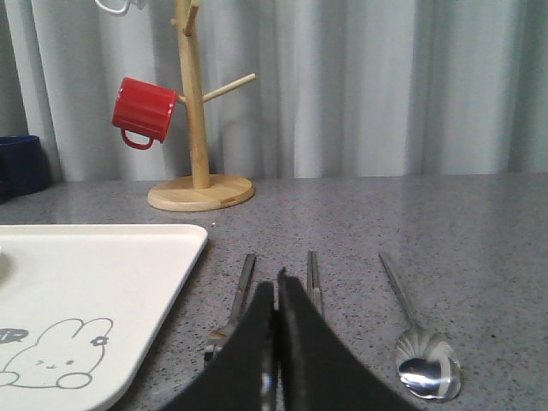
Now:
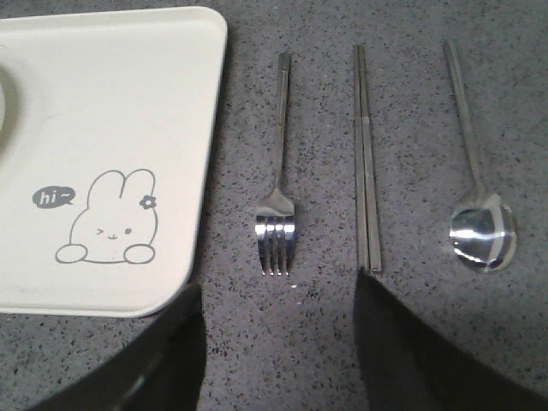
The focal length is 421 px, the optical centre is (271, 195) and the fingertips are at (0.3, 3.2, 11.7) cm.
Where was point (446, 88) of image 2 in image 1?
[383, 277]
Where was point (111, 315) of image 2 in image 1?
out of view
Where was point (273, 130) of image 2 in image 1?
[234, 297]
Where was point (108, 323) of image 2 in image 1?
out of view
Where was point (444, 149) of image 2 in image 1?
[386, 312]
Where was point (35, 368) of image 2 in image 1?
out of view
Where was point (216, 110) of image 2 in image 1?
[184, 282]
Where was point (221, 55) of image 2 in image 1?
[197, 250]
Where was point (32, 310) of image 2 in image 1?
out of view
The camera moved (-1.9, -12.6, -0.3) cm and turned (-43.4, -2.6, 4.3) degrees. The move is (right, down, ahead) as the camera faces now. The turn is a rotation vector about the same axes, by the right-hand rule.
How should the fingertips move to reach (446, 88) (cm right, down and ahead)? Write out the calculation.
In image 1: (383, 277)
Lens distortion: small
Without the rotation = (383, 277) rotated by (43.4, 2.6, -4.3) degrees = (419, -86)
Shift in y = -86 - 88 = -174 px
Pixels from centre = -86 - 195 = -281 px
Depth = (focal length × move down - pixels from centre × move ahead) / shift = (421 × (-12.6) - (-281) × (-0.3)) / (-174) = (-5304.6 - 84.3) / (-174) = -5388.9 / (-174) = 31.0 cm
Right of the camera ≈ 12.7 cm
Down from the camera ≈ -7.8 cm
From the fingertips = (right, down, depth) - fingertips = (12.7, -7.8, 31.0) - (0.3, 3.2, 11.7) = (12.4, -11.0, 19.3) cm
Is that point where the fingertips would close? no
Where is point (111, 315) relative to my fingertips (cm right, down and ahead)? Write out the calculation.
In image 1: out of view, so can't triangulate
Estimated depth ≈ 24.4 cm
Right of the camera = (x - centre x) × depth / focal length = (111 - 271) × 24.4 / 421 = -9.3 cm
Down from the camera = (y - centre y) × depth / focal length = (315 - 195) × 24.4 / 421 = 7.0 cm
From the fingertips = (right, down, depth) - fingertips = (-9.3, 7.0, 24.4) - (0.3, 3.2, 11.7) = (-9.6, 3.8, 12.7) cm
Is that point where the fingertips would close? no
